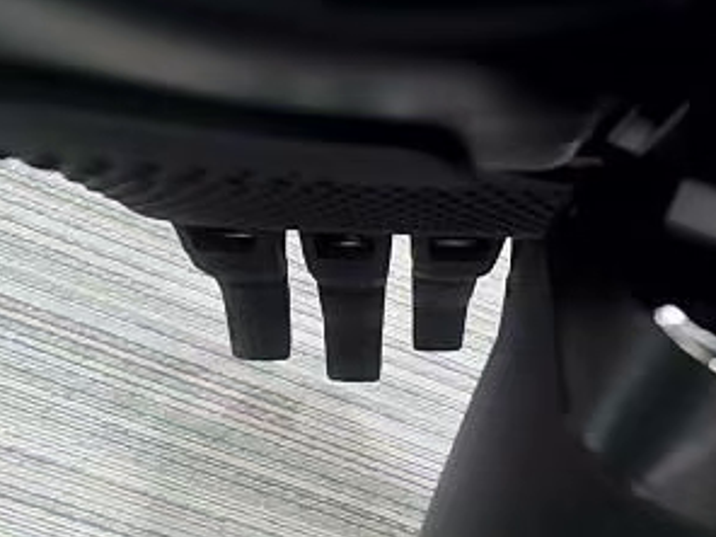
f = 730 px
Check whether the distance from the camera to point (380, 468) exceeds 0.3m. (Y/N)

Y

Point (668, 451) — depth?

Roughly 6.7cm.

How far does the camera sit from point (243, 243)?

It's roughly 11.5cm from the lens.

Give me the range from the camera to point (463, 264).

Maybe 11.9cm.

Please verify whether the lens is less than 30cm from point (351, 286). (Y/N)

Y

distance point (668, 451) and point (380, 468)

Looks like 53.8cm.

